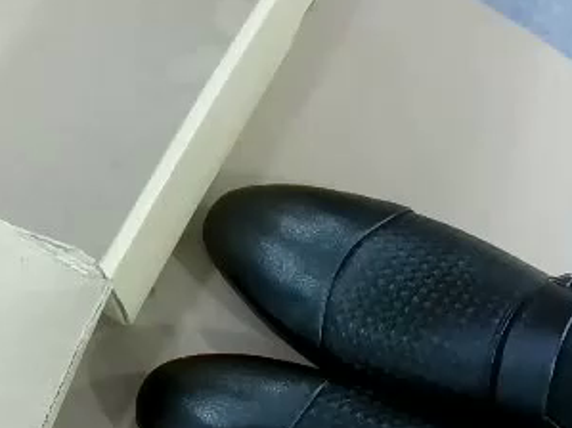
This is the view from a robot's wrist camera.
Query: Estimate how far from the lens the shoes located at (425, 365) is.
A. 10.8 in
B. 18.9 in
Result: A. 10.8 in
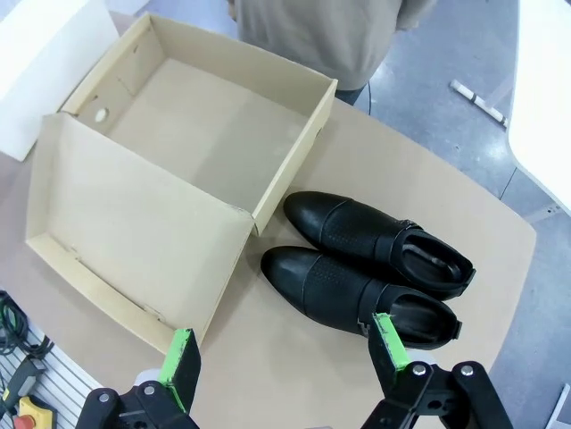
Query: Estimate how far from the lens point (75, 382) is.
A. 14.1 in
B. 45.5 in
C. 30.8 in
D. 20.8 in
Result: D. 20.8 in
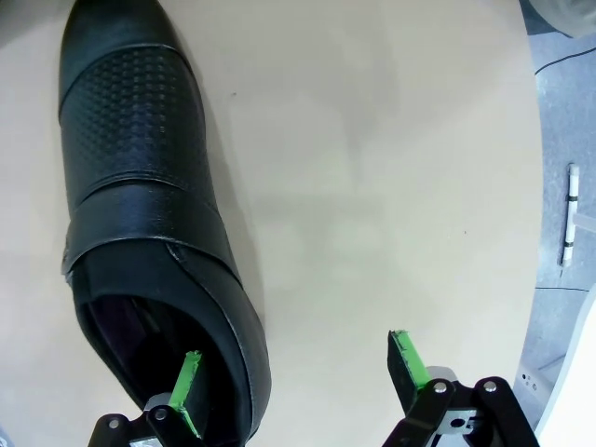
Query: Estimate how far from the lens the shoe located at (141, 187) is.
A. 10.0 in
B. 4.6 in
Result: B. 4.6 in
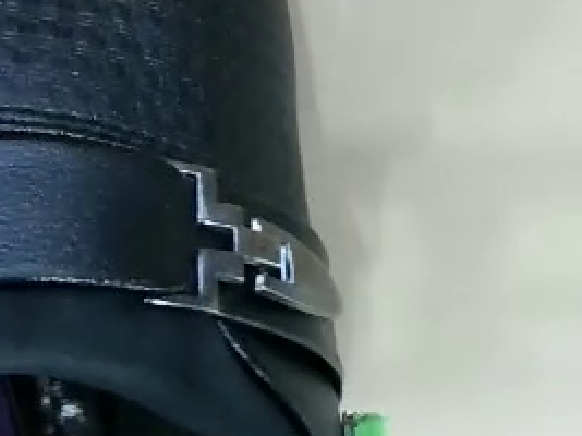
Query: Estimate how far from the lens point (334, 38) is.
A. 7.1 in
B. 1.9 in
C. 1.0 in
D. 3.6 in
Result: A. 7.1 in
